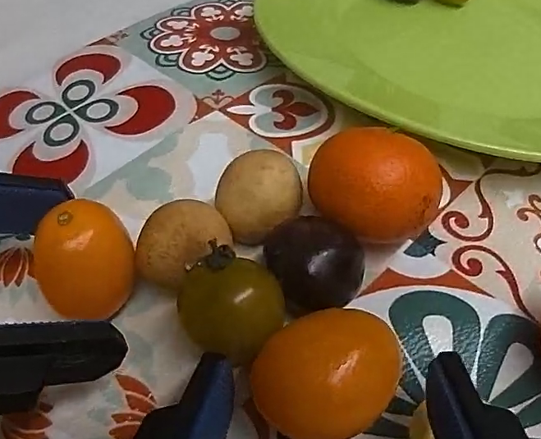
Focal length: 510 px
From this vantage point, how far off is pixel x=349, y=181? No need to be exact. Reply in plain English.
From the lens, pixel x=349, y=181 is about 0.14 m away.
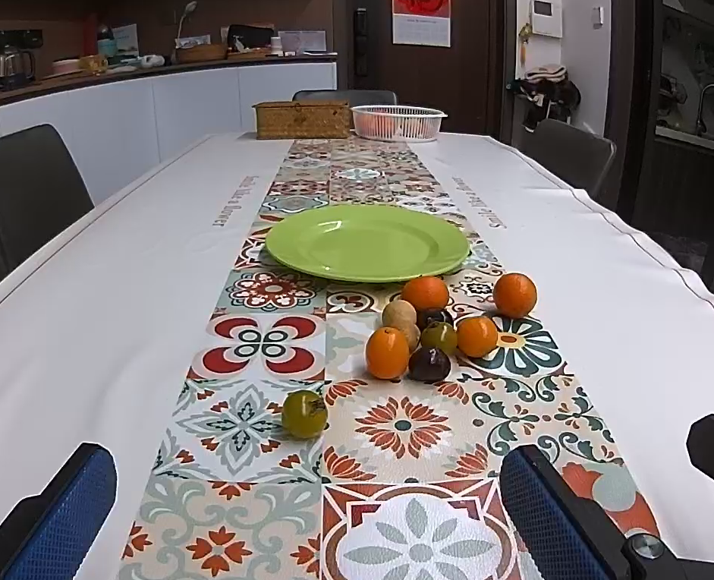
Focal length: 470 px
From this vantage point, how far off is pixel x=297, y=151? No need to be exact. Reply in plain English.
From the lens, pixel x=297, y=151 is about 1.06 m away.
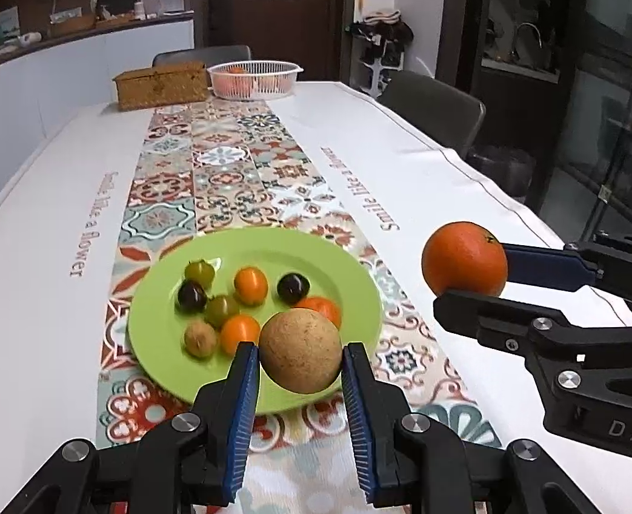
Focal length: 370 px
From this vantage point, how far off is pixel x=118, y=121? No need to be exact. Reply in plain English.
From the lens, pixel x=118, y=121 is about 0.80 m away.
